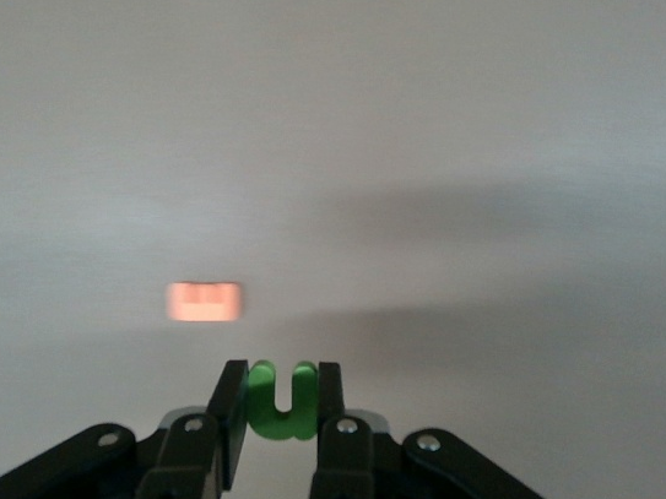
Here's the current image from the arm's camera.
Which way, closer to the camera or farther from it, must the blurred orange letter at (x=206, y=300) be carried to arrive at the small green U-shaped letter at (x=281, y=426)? closer
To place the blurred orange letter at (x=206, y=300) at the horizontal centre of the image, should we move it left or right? right
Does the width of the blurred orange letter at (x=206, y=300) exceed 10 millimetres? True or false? True.
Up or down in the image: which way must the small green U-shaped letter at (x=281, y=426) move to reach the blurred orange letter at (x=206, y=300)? up
